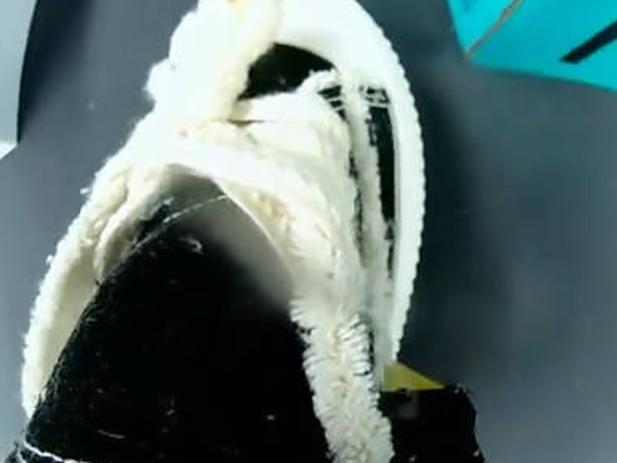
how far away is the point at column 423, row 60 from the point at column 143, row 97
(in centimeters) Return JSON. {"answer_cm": 16.0}
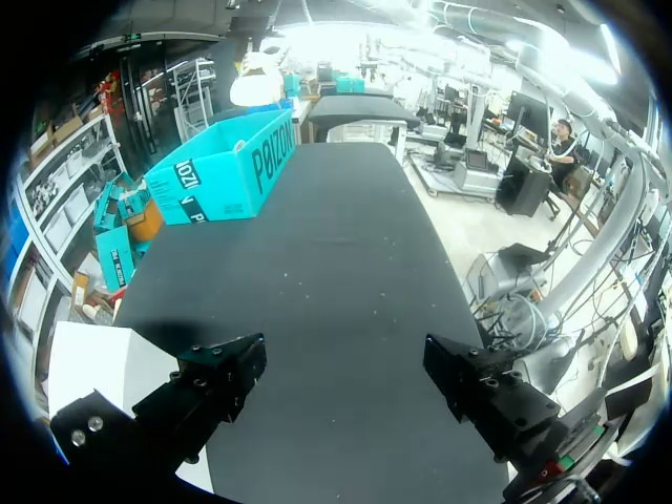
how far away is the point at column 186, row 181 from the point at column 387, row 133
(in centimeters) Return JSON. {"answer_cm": 132.8}
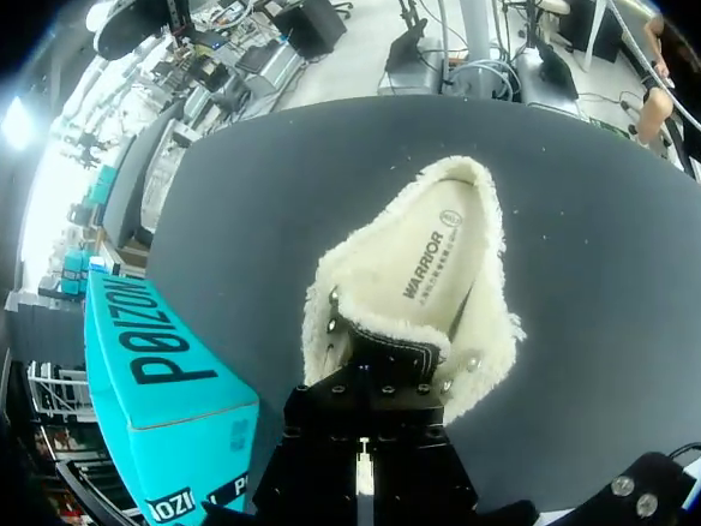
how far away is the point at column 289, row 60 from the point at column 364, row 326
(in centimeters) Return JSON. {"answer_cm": 189.7}
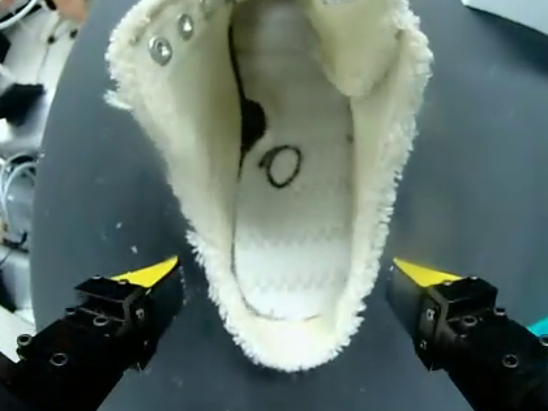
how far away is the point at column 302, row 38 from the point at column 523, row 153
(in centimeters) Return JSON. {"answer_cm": 20.6}
